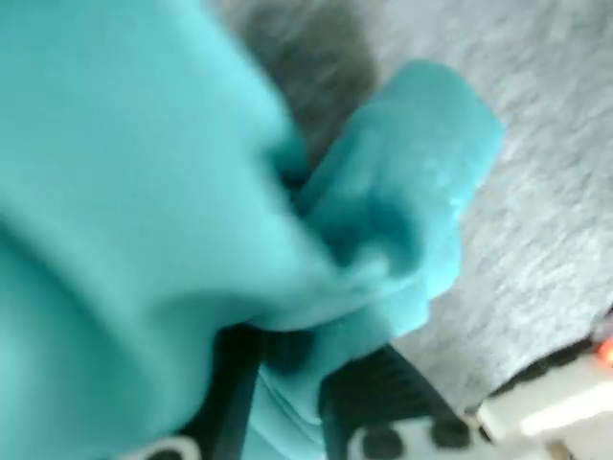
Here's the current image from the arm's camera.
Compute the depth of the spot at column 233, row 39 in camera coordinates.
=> I'd say 3.2 inches.
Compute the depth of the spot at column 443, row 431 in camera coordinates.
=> I'd say 3.0 inches.
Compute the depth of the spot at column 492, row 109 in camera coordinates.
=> I'd say 4.1 inches.
